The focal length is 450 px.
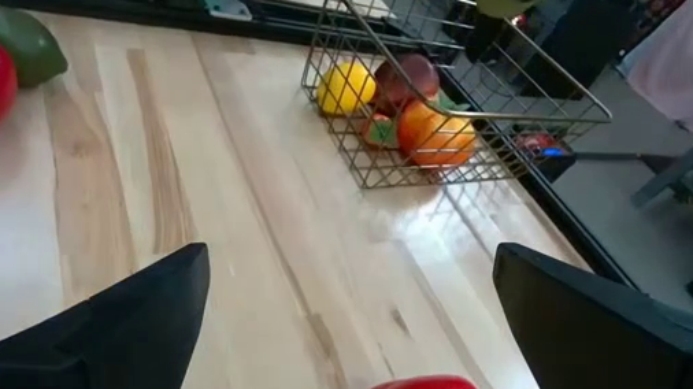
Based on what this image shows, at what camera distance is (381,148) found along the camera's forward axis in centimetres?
47.7

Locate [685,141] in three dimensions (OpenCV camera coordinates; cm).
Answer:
(280.3, -43.8, 382.0)

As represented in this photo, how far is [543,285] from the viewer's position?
0.097m

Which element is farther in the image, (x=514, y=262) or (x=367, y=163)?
(x=367, y=163)

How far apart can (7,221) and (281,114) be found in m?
0.255

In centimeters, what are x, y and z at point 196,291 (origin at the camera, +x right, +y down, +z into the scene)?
(-3.2, 2.1, 9.4)

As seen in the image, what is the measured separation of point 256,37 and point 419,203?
0.904 feet

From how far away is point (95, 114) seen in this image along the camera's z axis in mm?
342

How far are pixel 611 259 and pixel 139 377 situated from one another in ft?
1.745

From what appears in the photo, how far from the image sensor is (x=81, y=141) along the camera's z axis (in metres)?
0.319

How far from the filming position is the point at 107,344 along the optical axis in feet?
0.200

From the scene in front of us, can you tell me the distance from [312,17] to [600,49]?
11.264ft

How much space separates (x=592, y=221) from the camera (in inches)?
92.40

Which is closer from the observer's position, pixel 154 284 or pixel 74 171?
pixel 154 284

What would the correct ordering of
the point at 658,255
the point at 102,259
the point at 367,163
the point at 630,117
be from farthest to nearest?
the point at 630,117 → the point at 658,255 → the point at 367,163 → the point at 102,259

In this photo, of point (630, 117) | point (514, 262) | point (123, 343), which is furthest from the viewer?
point (630, 117)

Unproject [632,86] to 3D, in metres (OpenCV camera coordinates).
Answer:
(2.557, -0.966, 4.110)

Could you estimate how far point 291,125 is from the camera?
0.441m

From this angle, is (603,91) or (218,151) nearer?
(218,151)

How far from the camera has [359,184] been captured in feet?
1.394

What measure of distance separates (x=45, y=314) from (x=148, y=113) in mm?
191

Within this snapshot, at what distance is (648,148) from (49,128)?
3.894 m

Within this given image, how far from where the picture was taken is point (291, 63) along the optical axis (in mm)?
520
